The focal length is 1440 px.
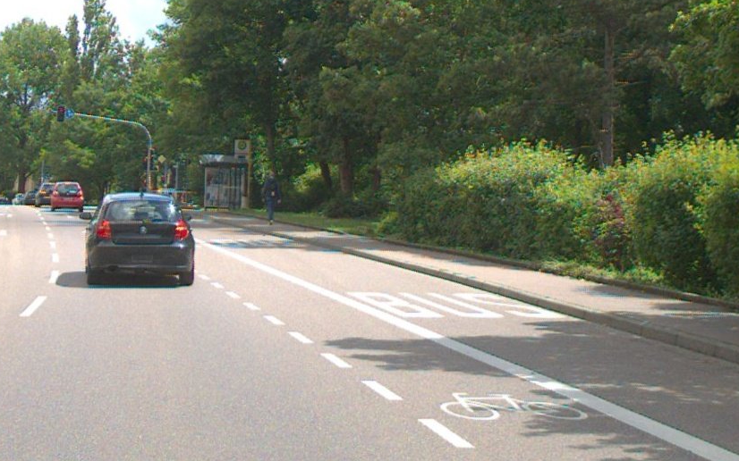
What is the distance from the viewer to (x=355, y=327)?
16.6m

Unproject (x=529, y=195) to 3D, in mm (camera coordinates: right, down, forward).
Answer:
(3090, -664, 28734)

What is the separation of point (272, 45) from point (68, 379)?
59384 millimetres

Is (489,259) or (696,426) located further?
(489,259)

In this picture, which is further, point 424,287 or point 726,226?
point 424,287

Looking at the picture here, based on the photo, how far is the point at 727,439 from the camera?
9.56 m

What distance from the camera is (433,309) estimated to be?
63.8ft

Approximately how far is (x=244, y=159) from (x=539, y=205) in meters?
44.8

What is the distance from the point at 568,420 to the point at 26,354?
18.2 ft

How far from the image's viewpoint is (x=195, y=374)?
11.9m

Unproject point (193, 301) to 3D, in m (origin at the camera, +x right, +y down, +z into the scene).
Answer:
(-2.42, 0.94, 19.87)

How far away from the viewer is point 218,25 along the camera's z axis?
222ft

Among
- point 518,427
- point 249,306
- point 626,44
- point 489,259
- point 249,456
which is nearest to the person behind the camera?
point 249,456

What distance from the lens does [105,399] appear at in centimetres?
1043

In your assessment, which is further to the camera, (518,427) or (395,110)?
(395,110)

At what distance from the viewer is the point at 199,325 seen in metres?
16.5

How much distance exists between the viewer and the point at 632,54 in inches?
1596

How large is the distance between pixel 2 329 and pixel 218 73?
53.3m

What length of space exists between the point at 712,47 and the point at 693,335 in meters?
4.30

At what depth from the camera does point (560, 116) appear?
45.3m

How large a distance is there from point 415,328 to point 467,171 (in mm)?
16169

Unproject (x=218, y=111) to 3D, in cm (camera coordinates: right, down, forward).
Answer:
(-743, -559, 7069)

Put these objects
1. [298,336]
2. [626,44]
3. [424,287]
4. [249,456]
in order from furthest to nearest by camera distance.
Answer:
[626,44], [424,287], [298,336], [249,456]
